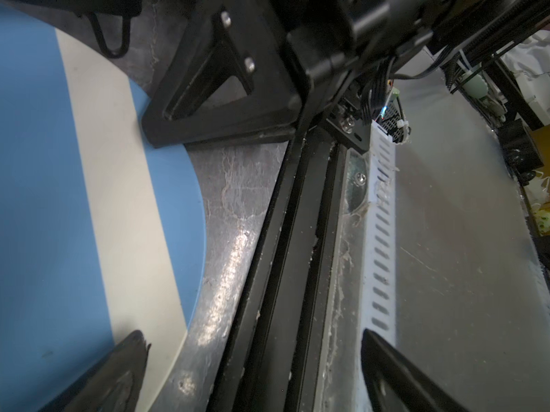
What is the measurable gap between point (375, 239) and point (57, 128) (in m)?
0.227

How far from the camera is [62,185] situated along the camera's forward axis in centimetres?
9.7

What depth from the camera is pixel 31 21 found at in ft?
0.334

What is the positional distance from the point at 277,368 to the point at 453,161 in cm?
39.7

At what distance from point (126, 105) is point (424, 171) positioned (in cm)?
32.9

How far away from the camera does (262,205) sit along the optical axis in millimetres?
161

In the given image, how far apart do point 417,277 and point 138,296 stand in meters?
0.233

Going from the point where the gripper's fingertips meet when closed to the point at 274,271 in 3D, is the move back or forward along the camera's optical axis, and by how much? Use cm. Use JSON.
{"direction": "forward", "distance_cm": 5.6}

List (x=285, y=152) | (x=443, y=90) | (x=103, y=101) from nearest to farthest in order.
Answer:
(x=103, y=101) < (x=285, y=152) < (x=443, y=90)

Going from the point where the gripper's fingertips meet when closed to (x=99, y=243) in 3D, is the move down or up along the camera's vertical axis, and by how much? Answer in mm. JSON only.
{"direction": "up", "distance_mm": 36}

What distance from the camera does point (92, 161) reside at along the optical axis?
0.350 ft

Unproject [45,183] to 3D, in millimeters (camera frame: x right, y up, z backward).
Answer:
(-101, 9, -93)

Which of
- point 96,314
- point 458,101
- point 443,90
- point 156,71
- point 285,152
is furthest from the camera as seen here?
point 458,101

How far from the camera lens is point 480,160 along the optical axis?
458mm

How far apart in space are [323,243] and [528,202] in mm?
624

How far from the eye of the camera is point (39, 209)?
0.090 metres

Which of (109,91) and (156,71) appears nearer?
(109,91)

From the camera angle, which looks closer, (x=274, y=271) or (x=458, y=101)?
(x=274, y=271)

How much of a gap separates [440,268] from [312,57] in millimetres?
258

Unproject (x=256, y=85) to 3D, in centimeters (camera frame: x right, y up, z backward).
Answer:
(-0.8, 4.8, -10.0)

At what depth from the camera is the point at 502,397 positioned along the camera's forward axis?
0.244m

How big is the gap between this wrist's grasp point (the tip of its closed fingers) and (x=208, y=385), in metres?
0.041

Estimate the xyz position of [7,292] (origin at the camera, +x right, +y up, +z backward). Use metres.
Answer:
(-0.100, -0.030, -0.077)

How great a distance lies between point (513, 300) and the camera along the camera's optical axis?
332 millimetres

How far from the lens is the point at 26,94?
95 millimetres

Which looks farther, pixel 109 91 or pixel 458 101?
pixel 458 101

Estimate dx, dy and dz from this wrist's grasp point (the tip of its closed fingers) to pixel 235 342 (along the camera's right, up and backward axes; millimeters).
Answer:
(-12, -16, -27)
